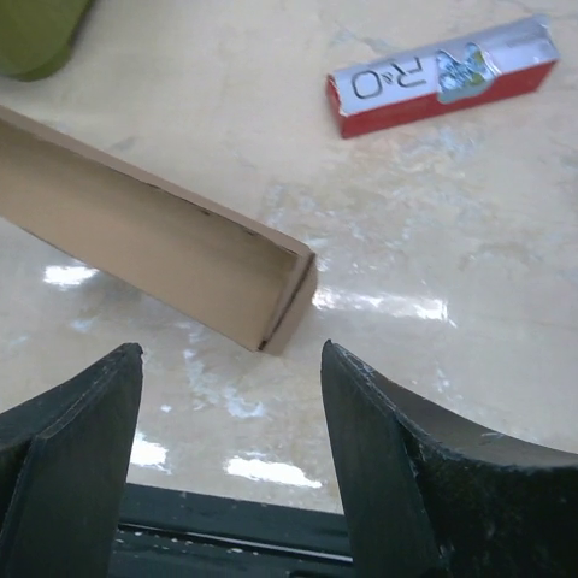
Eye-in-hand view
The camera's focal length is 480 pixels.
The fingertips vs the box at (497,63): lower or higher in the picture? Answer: Lower.
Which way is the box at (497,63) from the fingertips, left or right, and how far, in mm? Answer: Right: 228 mm.
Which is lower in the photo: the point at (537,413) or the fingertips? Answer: The point at (537,413).
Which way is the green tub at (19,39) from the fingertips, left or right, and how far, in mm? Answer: Left: 201 mm.
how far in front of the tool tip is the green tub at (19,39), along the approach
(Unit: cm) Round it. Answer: 39 cm.
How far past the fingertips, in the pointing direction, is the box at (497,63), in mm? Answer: 330 mm.
